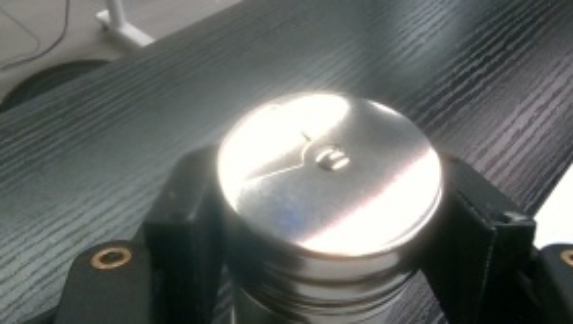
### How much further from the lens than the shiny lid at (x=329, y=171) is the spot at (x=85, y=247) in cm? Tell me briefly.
Something like 8.7 cm.

